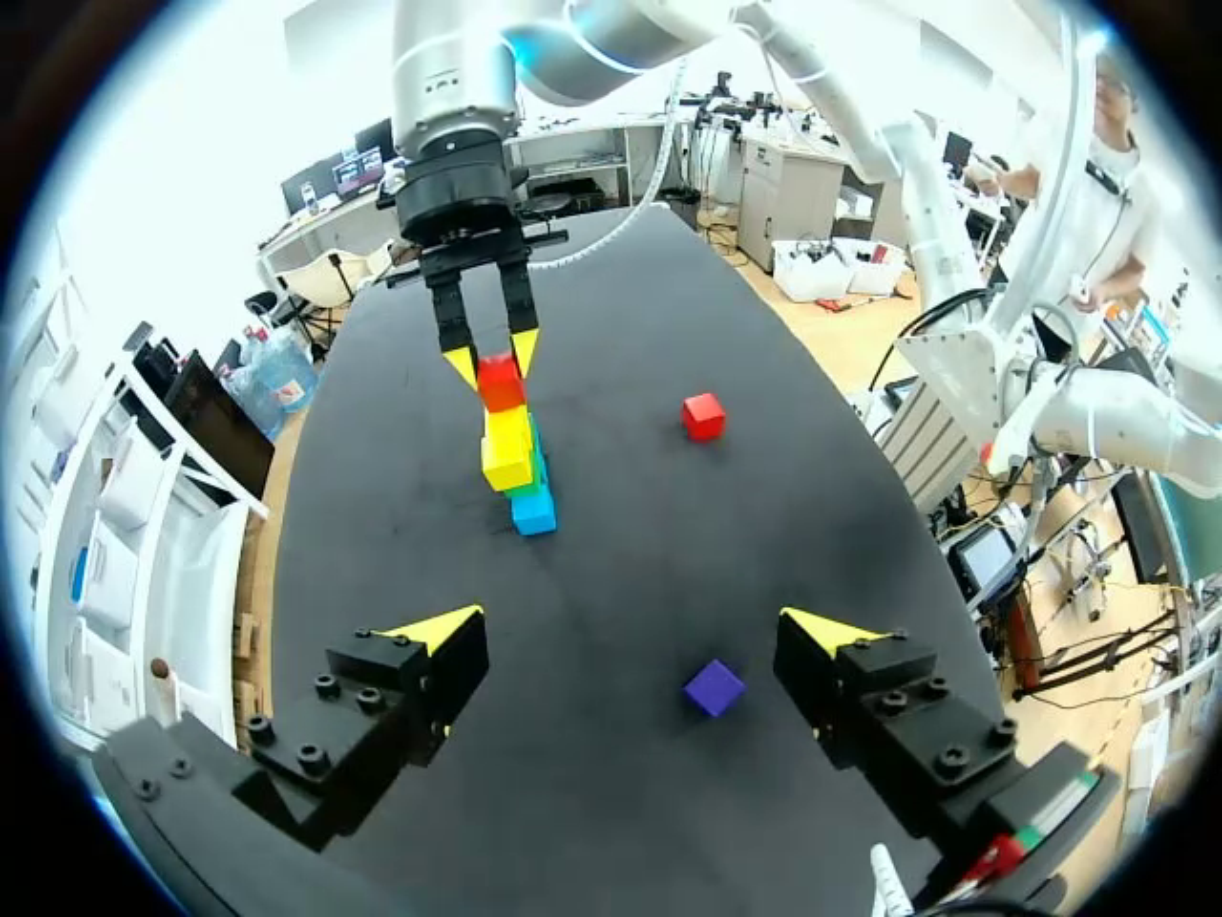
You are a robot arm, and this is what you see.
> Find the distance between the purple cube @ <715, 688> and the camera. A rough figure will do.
~23cm
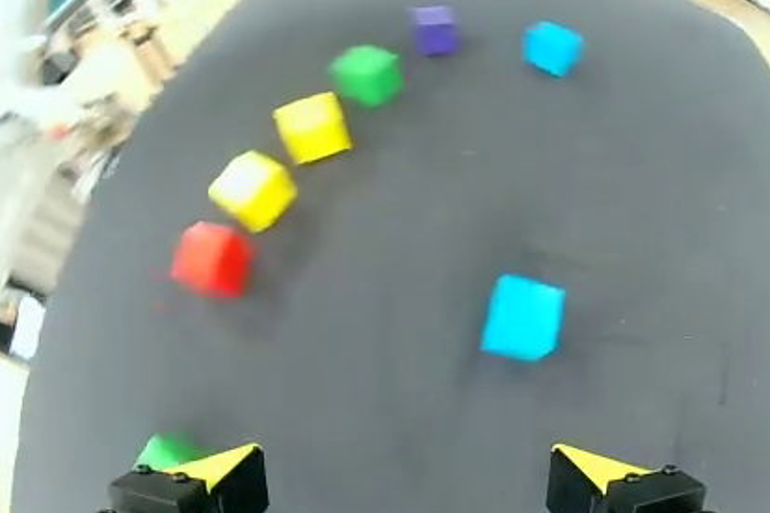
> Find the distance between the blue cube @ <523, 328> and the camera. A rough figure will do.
~17cm
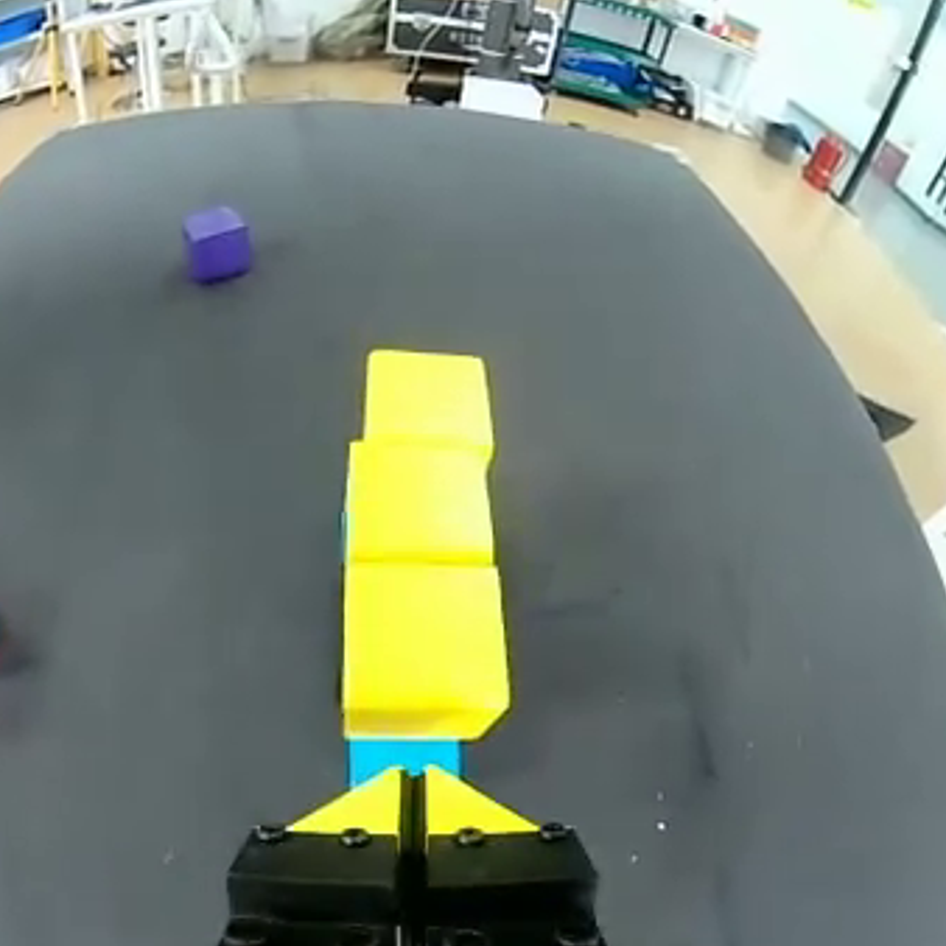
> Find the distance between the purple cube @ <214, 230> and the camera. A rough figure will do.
~26cm
